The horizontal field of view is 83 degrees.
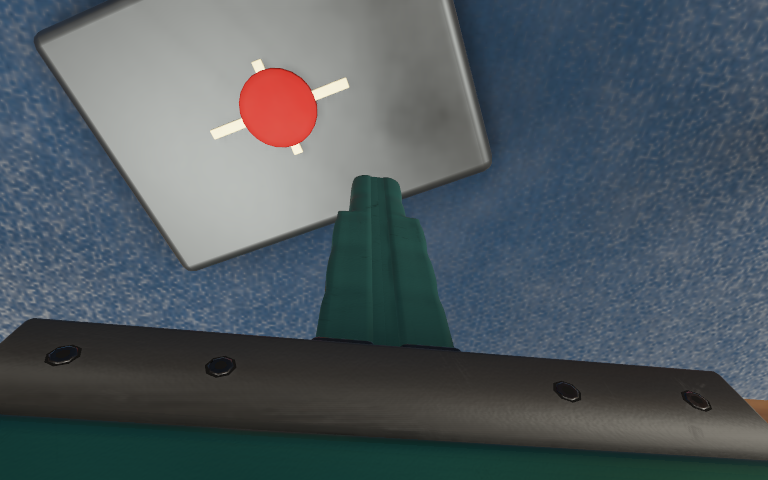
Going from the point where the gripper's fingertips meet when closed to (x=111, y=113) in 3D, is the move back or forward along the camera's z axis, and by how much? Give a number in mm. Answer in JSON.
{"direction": "forward", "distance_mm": 39}

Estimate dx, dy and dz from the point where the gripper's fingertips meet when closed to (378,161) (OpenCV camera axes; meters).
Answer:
(0.002, -0.029, 0.056)

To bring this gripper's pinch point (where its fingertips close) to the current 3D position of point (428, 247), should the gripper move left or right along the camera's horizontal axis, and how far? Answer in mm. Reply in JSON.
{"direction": "right", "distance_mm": 38}

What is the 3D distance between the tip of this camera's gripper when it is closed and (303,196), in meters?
0.080

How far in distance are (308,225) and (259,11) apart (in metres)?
0.124

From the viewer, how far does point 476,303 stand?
1.126 feet

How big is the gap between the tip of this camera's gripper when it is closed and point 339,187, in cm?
6.8

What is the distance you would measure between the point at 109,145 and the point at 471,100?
21.2 centimetres

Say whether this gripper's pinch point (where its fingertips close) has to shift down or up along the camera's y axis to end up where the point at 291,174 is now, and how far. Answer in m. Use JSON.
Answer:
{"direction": "up", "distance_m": 0.021}

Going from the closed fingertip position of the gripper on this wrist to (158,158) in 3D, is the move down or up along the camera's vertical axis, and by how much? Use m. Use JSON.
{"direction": "up", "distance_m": 0.030}

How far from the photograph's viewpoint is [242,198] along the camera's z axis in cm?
27.2

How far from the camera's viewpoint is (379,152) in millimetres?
261

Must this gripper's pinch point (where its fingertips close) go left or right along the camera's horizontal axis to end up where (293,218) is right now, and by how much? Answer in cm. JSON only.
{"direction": "left", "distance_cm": 5.3}

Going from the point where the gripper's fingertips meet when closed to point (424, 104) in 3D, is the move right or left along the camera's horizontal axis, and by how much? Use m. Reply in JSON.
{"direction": "right", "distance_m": 0.028}

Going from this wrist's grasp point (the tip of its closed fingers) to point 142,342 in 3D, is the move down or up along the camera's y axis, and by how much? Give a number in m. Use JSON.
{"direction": "down", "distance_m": 0.036}

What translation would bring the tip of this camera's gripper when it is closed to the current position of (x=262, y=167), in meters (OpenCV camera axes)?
(-0.069, -0.025, 0.056)

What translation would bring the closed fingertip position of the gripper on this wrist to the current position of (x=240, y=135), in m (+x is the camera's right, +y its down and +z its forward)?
(-0.079, -0.042, 0.046)

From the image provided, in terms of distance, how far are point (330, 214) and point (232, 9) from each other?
0.124 metres

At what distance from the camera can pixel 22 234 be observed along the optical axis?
11.99 inches

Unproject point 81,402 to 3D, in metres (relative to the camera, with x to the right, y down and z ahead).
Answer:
(-0.042, 0.023, 0.061)
